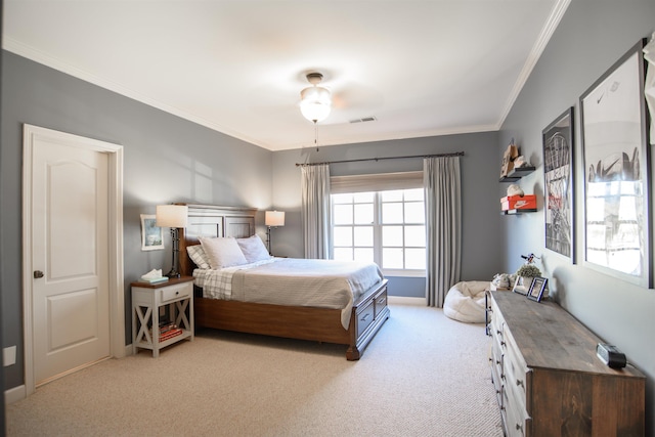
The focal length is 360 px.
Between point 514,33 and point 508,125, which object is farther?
point 508,125

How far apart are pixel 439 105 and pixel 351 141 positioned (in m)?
1.85

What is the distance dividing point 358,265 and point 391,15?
107 inches

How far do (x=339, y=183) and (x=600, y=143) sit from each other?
4.20 m

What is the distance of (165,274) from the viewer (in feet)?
13.1

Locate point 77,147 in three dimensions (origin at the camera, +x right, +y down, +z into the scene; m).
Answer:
(-2.22, -0.63, 3.23)

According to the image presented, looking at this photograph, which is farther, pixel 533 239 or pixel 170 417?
pixel 533 239

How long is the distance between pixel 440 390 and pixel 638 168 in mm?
2041

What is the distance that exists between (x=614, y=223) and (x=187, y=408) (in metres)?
2.82

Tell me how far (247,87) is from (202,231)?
187cm

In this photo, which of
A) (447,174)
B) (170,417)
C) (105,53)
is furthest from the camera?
(447,174)

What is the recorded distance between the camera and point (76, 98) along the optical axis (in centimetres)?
320

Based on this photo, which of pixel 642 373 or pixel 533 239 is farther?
pixel 533 239

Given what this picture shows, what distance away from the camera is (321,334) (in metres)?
3.54

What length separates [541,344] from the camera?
1766 mm

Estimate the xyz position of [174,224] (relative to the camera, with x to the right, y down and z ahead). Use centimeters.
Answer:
(-155, 6, 368)

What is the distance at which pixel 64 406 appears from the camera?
2.63m

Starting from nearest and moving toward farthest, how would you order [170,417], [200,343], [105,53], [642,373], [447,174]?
1. [642,373]
2. [170,417]
3. [105,53]
4. [200,343]
5. [447,174]

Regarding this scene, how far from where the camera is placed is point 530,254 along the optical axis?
10.3ft

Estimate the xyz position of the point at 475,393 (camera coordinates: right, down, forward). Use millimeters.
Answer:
(1112, 1315, 2734)

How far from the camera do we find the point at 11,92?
9.03 feet

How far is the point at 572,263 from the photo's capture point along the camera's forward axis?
224 cm

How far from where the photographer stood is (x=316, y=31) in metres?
2.63
